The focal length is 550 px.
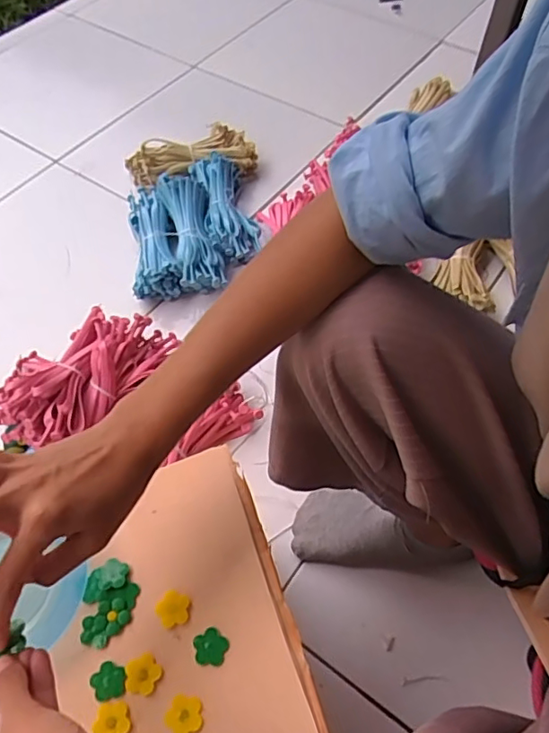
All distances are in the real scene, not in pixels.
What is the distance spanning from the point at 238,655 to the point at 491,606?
0.359m

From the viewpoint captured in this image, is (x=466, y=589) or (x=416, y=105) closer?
(x=466, y=589)

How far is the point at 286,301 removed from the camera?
352 millimetres

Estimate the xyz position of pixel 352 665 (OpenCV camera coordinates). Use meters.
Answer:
(0.082, 0.316, 0.576)

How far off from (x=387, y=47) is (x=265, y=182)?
636 mm

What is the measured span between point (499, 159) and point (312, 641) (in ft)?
1.699

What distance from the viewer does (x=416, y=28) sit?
1.343 metres

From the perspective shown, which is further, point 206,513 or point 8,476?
point 206,513

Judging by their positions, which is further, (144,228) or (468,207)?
(144,228)

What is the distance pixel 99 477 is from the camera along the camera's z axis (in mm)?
316

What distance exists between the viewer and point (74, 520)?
0.993ft

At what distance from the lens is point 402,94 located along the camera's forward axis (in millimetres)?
1095

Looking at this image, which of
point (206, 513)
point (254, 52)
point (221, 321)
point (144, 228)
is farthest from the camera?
point (254, 52)

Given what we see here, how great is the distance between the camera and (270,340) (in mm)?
359

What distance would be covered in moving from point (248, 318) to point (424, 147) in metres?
0.140

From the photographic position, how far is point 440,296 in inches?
14.84

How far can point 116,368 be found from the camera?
69.5 centimetres

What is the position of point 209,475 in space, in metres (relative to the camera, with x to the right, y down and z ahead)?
(-0.051, 0.086, 0.433)

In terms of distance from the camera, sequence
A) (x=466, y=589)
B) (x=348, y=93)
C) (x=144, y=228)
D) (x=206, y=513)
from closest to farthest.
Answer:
(x=206, y=513), (x=466, y=589), (x=144, y=228), (x=348, y=93)

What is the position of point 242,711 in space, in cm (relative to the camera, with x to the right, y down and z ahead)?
(-2.1, 22.4, 35.4)

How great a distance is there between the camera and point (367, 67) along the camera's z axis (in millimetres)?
1309

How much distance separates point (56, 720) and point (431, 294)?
319mm

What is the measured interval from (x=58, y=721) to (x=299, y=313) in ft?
0.829
